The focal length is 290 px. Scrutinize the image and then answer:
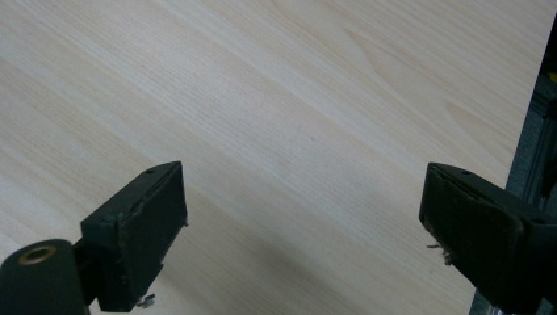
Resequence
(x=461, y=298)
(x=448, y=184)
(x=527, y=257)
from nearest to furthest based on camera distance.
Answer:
(x=527, y=257) → (x=448, y=184) → (x=461, y=298)

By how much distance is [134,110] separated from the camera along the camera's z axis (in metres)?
0.150

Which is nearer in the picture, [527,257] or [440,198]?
[527,257]

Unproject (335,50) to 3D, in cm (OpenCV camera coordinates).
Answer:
(3.9, -7.2, 18.9)

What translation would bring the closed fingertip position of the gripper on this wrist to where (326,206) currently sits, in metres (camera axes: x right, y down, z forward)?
(0.017, 0.018, 0.041)

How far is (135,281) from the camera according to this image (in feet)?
0.221

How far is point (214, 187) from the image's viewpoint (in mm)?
146

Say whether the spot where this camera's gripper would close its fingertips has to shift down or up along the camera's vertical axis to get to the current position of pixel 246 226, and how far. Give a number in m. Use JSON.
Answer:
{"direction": "down", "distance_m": 0.026}

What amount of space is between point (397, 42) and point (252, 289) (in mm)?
188

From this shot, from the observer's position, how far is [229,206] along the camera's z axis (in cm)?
14.4

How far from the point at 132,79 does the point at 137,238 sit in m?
0.117

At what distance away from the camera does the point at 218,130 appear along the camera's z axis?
0.156 metres

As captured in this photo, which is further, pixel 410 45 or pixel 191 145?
pixel 410 45

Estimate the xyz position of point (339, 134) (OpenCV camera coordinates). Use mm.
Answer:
(37, -14, 170)

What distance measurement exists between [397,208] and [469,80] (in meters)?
0.119

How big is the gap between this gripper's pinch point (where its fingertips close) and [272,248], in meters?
0.048

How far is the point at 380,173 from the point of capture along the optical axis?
166 millimetres

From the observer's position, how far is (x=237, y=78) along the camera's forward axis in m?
0.168

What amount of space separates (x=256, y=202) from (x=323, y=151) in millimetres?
49

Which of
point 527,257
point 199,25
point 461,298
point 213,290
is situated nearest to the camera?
point 527,257

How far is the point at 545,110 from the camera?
3.371 ft

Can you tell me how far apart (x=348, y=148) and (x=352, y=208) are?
0.035 metres

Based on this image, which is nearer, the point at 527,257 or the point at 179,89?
the point at 527,257

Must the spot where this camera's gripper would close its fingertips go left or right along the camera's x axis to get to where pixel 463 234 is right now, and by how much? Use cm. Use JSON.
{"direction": "right", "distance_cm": 4.1}

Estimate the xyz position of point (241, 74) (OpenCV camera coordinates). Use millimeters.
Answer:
(-22, -50, 170)

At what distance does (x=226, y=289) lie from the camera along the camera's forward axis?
0.132 meters
